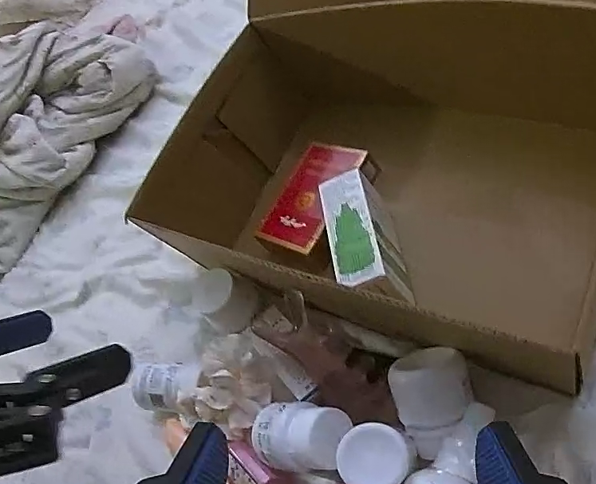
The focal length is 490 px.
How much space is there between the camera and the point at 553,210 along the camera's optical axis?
0.266 m

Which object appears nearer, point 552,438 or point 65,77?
point 552,438

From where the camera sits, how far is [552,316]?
0.236 m

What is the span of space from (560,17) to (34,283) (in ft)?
1.854

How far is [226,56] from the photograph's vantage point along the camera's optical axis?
1.146 feet

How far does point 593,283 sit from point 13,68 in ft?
2.326

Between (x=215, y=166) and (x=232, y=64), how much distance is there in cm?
7.9

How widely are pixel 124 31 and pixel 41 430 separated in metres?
0.854

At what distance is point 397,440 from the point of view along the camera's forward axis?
0.192m

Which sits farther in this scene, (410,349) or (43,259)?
(43,259)

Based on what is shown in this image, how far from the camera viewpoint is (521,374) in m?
0.211

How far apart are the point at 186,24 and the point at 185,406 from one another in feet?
2.003

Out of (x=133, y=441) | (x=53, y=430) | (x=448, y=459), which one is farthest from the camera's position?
(x=133, y=441)

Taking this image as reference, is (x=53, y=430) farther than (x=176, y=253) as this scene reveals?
No

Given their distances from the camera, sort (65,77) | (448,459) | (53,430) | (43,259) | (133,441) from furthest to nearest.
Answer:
(65,77) → (43,259) → (133,441) → (448,459) → (53,430)

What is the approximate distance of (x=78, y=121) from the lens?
571 mm

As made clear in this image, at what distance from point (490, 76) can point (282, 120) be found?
0.177 m

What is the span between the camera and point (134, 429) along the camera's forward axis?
33.4 cm

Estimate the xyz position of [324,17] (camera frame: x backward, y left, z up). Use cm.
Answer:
(-31.7, -1.5, 15.7)

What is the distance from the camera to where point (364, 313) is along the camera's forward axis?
0.234 metres

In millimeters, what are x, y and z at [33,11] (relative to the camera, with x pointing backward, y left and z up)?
(-1171, 777, 688)

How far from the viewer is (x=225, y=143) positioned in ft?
1.201

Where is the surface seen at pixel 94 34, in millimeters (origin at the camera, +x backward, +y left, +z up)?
(-642, 306, 313)
